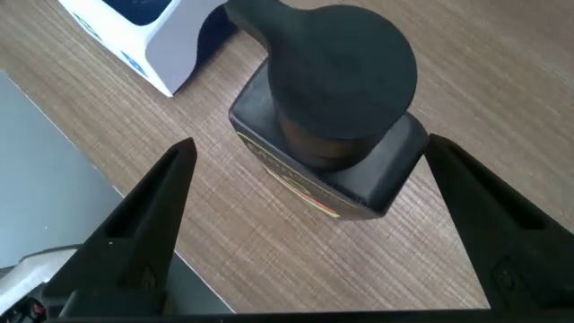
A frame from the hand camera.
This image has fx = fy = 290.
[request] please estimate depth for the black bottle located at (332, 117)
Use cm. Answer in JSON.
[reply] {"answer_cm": 6.1}
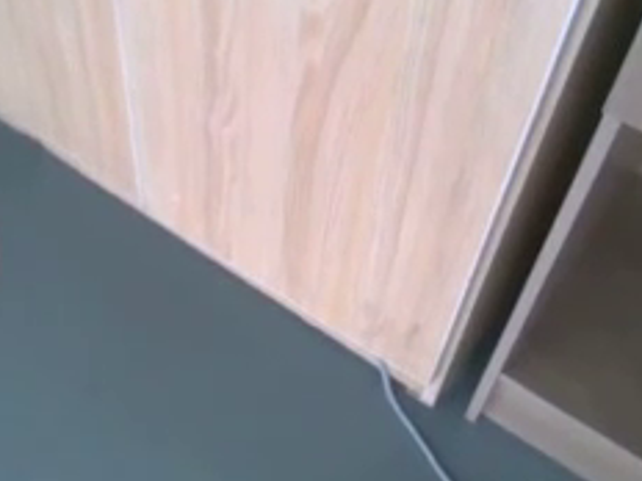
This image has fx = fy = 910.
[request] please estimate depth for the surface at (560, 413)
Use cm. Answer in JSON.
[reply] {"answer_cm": 97.4}
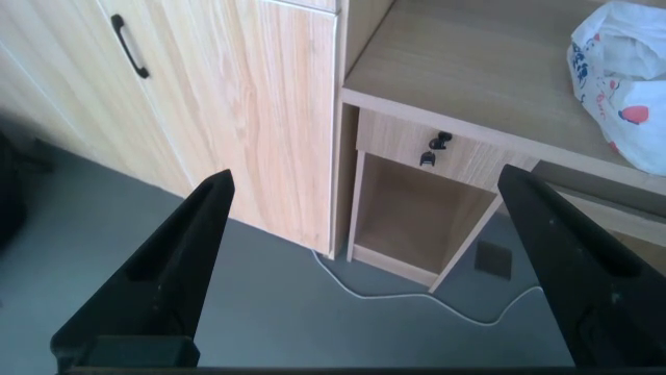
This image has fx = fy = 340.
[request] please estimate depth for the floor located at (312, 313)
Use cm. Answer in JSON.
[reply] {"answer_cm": 96.3}
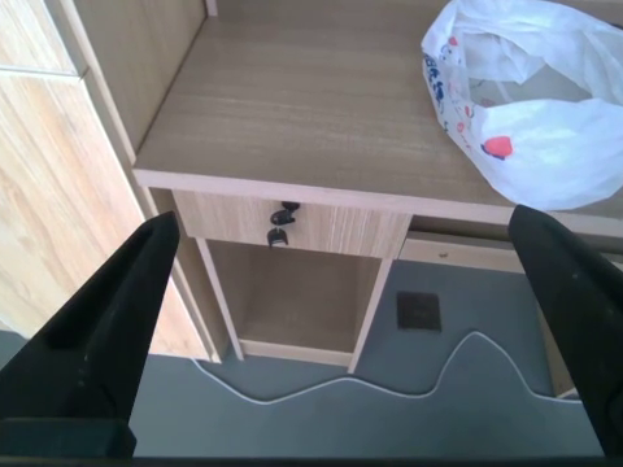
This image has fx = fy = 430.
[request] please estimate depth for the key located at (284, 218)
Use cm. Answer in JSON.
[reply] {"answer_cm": 47.9}
